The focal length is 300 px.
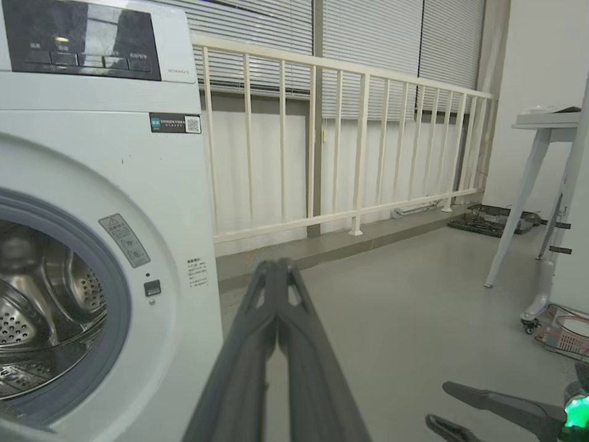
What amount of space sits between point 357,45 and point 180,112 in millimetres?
1630

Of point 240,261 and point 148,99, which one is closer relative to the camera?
point 148,99

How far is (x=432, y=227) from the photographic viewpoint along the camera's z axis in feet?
6.646

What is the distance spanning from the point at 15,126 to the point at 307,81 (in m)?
1.372

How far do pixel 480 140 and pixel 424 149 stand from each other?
27.64 inches

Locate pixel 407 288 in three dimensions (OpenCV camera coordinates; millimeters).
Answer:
(497, 297, 1341)

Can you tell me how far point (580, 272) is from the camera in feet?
3.026

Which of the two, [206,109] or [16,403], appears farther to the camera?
[206,109]

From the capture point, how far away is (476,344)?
3.220 ft

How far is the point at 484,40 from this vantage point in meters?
2.332

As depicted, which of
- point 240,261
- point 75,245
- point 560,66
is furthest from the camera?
point 560,66

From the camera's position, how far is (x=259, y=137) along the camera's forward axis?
141.9 cm

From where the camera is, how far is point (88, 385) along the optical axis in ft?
1.283

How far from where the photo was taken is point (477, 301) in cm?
122.5

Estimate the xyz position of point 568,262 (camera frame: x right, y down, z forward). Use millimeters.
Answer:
(857, 130, 939)

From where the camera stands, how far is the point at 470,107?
2.213 meters

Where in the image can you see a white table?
(545, 118)

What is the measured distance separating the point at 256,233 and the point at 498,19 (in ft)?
8.509
